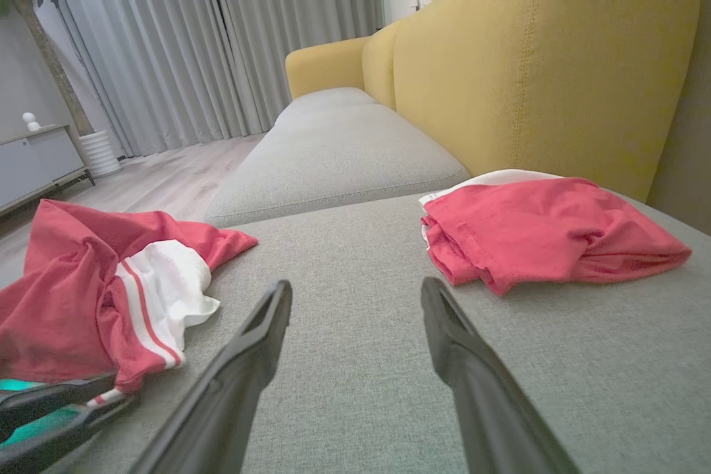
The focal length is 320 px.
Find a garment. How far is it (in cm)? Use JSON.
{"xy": [543, 229], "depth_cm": 24.4}
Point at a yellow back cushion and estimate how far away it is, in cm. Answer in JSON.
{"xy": [540, 79], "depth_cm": 48.8}
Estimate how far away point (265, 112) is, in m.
3.414
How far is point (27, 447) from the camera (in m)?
0.153
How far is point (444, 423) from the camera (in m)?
0.173
